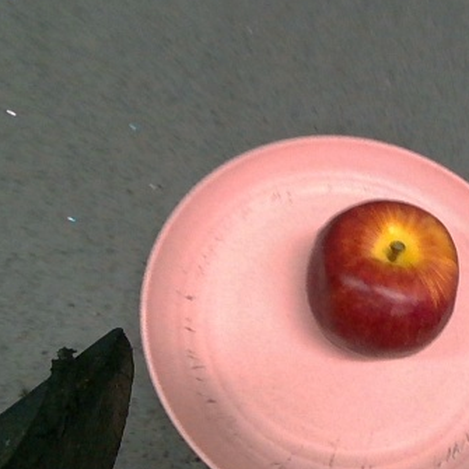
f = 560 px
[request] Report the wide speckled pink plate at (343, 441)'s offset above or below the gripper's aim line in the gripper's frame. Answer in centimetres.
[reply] 16.3 centimetres down
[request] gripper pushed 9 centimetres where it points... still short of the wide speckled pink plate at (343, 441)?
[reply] yes
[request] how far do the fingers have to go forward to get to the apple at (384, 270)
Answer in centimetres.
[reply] 14.0 centimetres
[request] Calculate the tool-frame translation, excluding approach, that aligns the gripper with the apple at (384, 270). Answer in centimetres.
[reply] 2.6 centimetres to the right and 7.2 centimetres down
